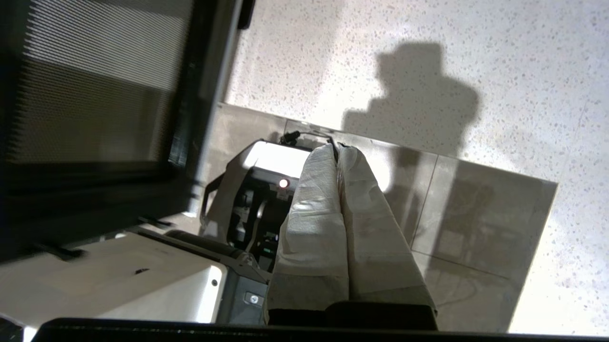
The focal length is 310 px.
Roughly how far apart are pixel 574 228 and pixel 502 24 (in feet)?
0.768

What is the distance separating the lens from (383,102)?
36.2 cm

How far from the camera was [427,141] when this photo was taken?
1.159ft

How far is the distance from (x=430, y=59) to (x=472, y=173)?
139 millimetres

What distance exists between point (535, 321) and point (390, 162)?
24.1 cm

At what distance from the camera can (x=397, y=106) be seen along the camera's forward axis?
35.9 centimetres

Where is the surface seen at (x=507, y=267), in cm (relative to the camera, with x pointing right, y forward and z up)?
(23.2, 34.7, -11.0)

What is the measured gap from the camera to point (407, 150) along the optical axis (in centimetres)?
36.3

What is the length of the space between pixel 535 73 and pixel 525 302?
0.255 metres

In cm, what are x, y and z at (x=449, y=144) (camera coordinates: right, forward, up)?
(16.4, 34.8, 3.1)

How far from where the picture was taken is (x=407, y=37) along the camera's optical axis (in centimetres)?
35.0

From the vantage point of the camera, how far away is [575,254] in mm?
327

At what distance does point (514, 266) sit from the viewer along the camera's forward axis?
13.57 inches

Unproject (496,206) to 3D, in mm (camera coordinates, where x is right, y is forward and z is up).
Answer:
(216, 345, -40)

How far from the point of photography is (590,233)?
0.323m

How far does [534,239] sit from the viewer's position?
337 mm

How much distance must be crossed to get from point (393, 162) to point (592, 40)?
23.3 cm

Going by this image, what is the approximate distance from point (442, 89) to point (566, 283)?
253 mm
